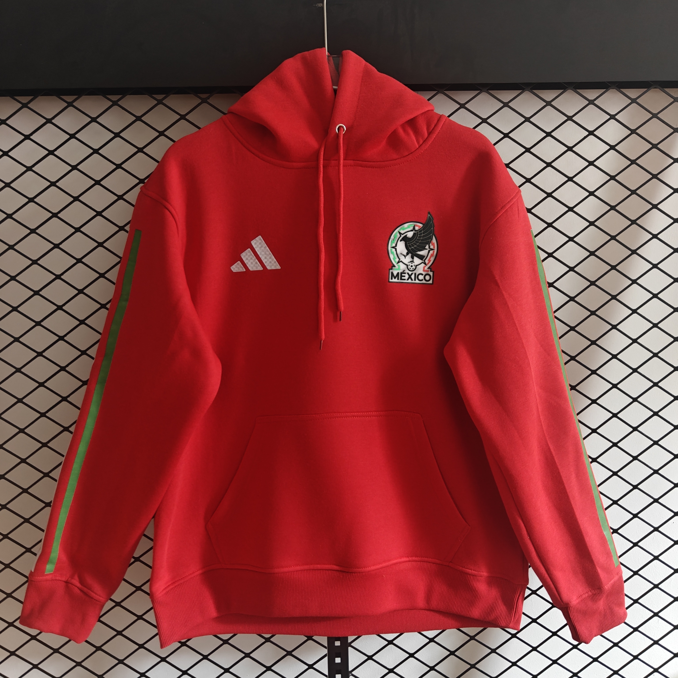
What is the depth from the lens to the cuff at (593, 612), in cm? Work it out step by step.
Opposite edges: (569, 627), (624, 596)
Physical size across the view ≈ 8.6 cm
Size in pixels = √((624 − 569)² + (627 − 596)²) = 63 px
Focal length ≈ 600 px
Distance = focal length × physical size ÷ size in pixels = 600 × 8.6 ÷ 63 = 81.9 cm
